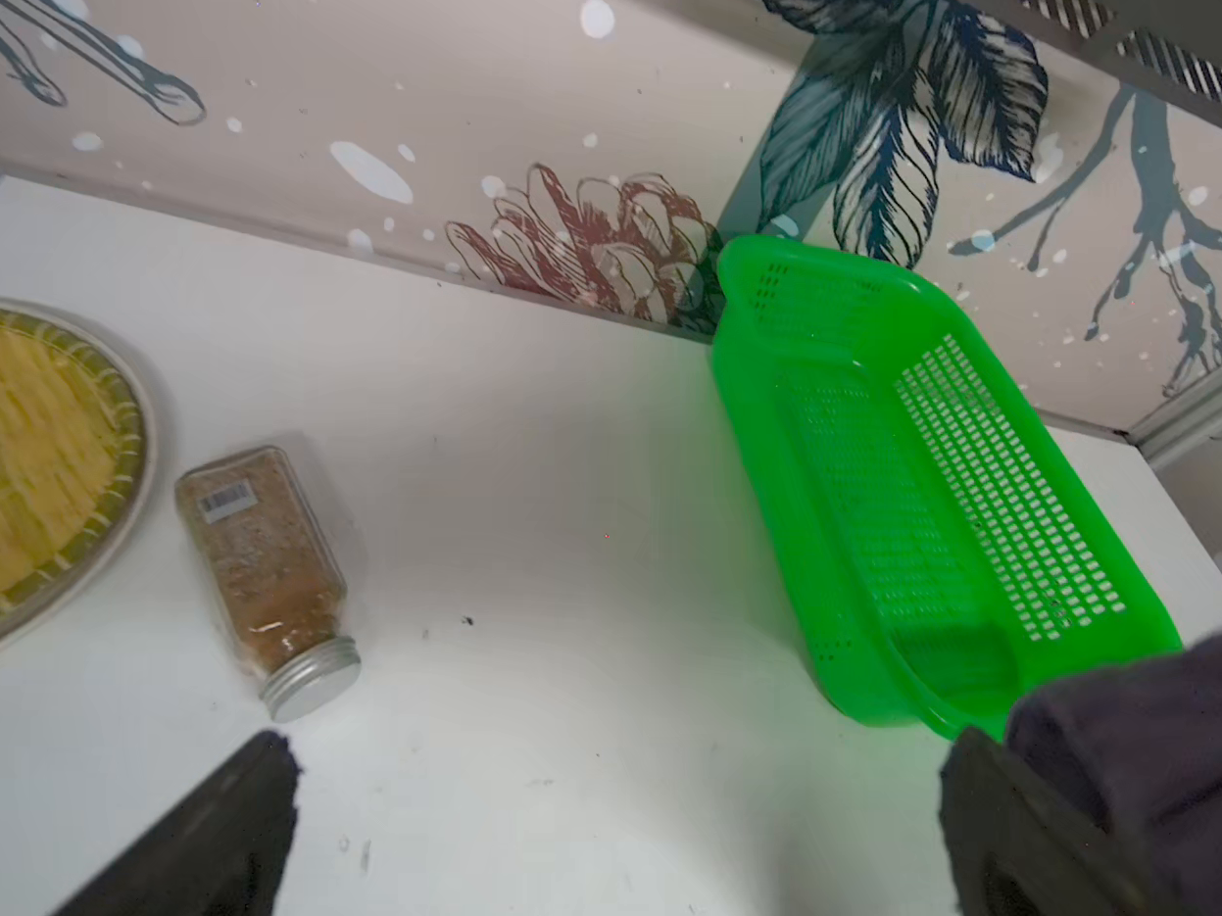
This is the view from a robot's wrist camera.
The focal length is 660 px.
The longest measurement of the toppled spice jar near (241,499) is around 11.7 cm.
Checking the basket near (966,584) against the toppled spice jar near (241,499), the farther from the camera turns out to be the basket.
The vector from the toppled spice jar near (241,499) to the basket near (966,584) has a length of 51.8 cm.
